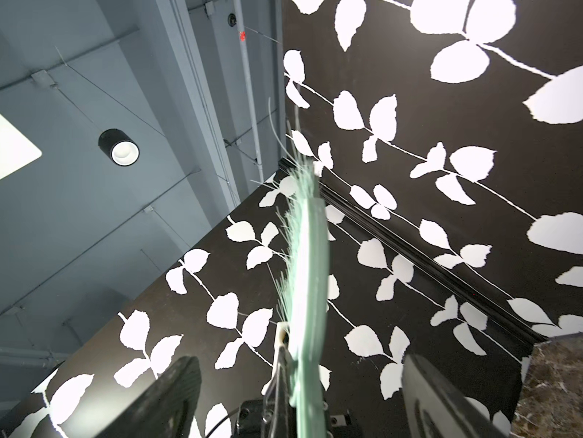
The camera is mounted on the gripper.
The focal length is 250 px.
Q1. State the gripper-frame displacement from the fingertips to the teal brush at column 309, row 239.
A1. right by 0.2 inches, up by 1.3 inches and forward by 1.3 inches

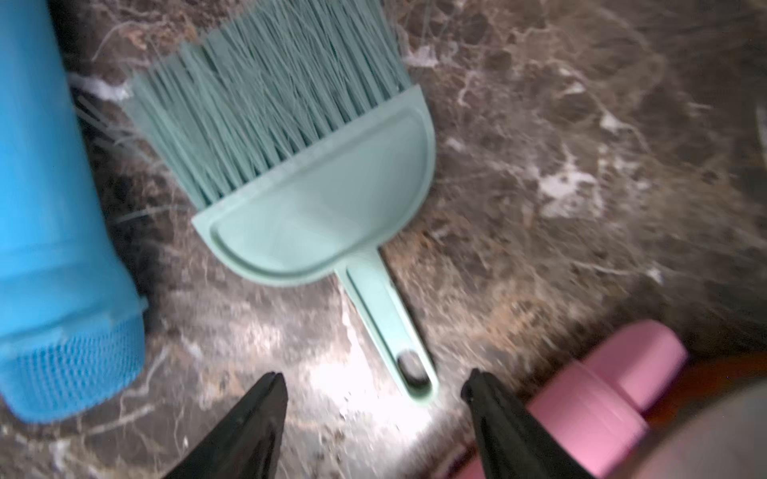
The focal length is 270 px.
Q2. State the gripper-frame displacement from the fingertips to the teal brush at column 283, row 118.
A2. left by 1.8 inches, up by 2.9 inches and forward by 3.1 inches

